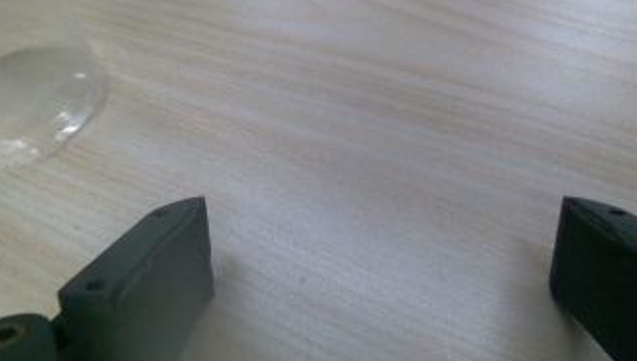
<question>Which is the more faraway one, the surface at (403, 34) or the bare table located at (381, 156)?</question>
<answer>surface at (403, 34)</answer>
<question>Which is the more faraway one, the surface at (474, 342) or the surface at (60, 158)?</question>
<answer>surface at (60, 158)</answer>
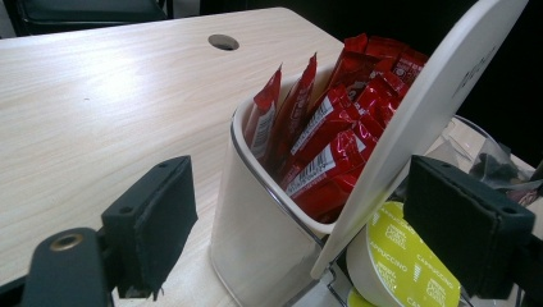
<question>Which is the more faraway one, the surface at (202, 294) or the surface at (60, 114)?</question>
<answer>surface at (60, 114)</answer>
<question>Which is the more faraway one, the surface at (211, 81) or the surface at (140, 264)?</question>
<answer>surface at (211, 81)</answer>
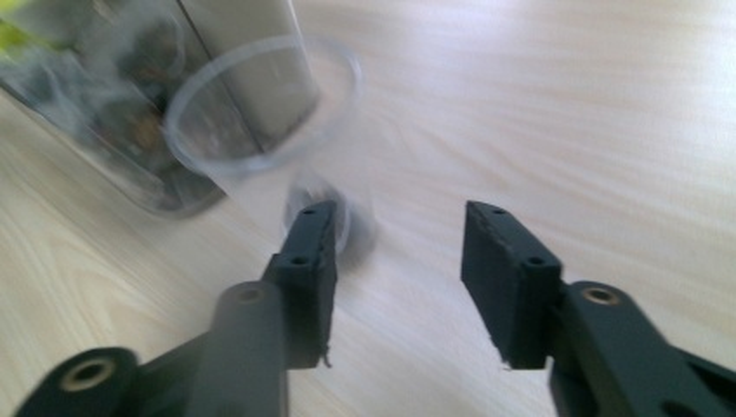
<question>Which is the more faraway one, the surface at (578, 138) or the surface at (398, 80)?</question>
<answer>surface at (398, 80)</answer>
<question>Which is the more faraway one, the surface at (268, 136) or the surface at (410, 292)?</question>
<answer>surface at (268, 136)</answer>
